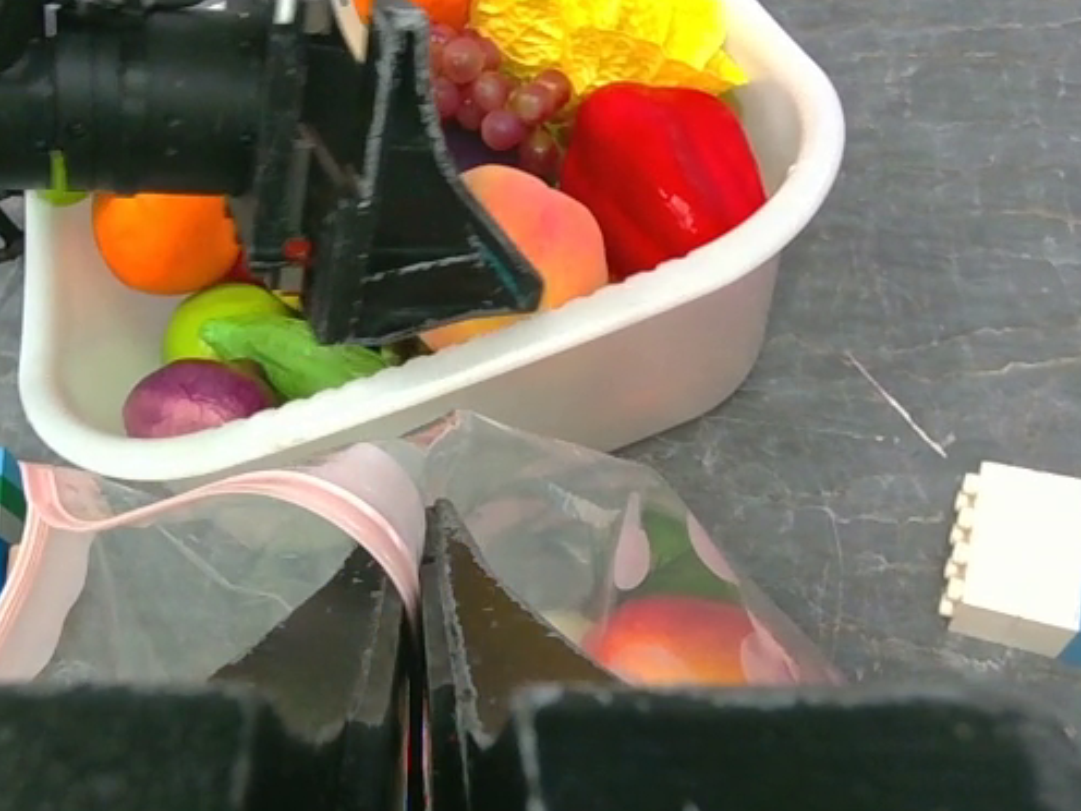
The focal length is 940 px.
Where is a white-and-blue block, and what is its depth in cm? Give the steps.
Location: (1055, 533)
Opposite edges: (1035, 653), (1068, 478)
Apparent size = √((1068 - 1035)² + (653 - 478)²) = 178 px
Actual size ≈ 6.9 cm
Distance from the camera = focal length · actual size / apparent size = 940 · 6.9 / 178 = 36.4 cm
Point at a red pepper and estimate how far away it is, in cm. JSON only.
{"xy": [663, 177], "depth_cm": 35.8}
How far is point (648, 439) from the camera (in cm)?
46.0
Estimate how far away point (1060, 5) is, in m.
0.542
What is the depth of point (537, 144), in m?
0.415
